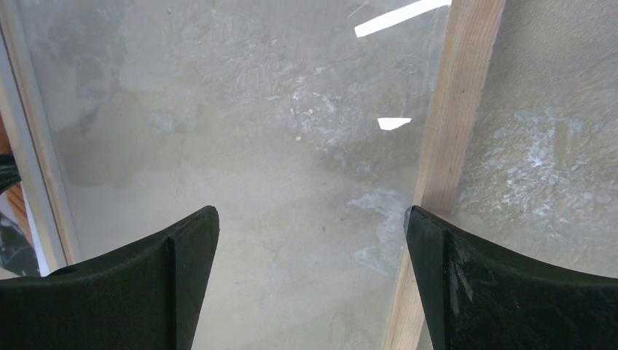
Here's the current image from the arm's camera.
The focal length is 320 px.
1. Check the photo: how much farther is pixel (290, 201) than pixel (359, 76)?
0.041 metres.
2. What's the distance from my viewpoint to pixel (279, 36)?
0.171 metres.
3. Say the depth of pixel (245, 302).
0.251 metres.
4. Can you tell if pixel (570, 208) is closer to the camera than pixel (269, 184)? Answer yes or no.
Yes.
